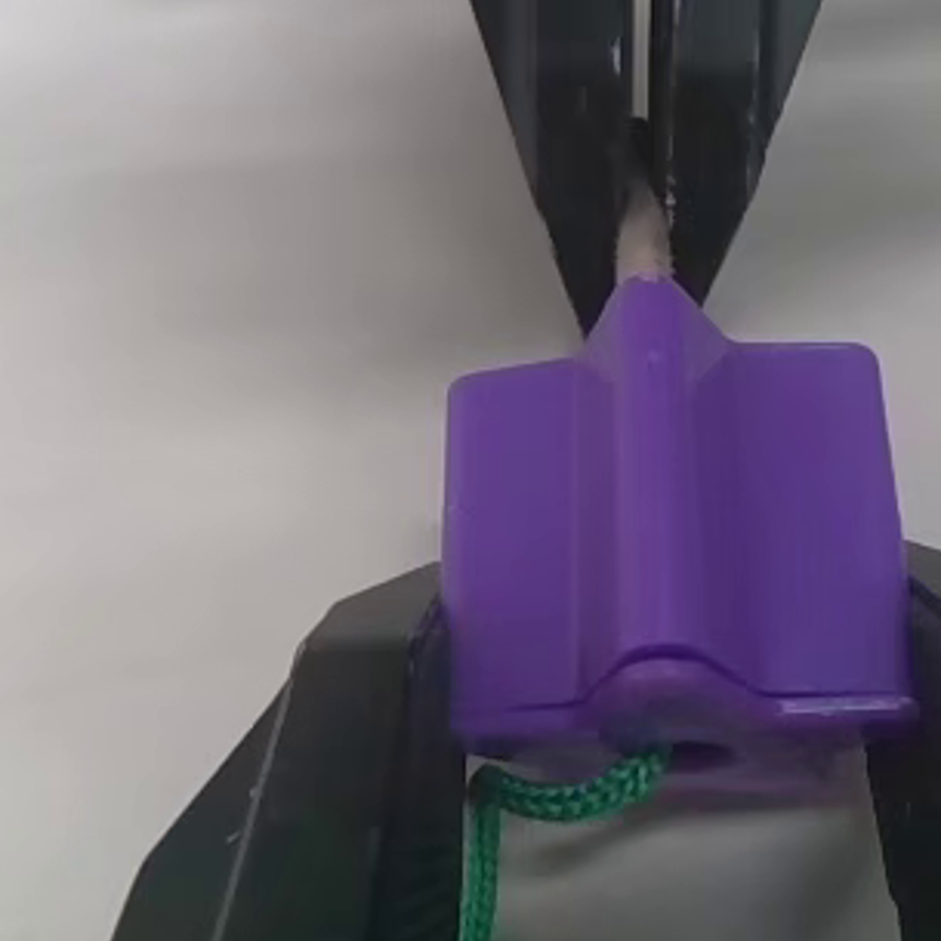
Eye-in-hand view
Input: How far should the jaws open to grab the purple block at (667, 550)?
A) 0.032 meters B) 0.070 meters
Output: A) 0.032 meters
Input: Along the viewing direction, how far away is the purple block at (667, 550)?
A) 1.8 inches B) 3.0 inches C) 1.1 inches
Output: B) 3.0 inches
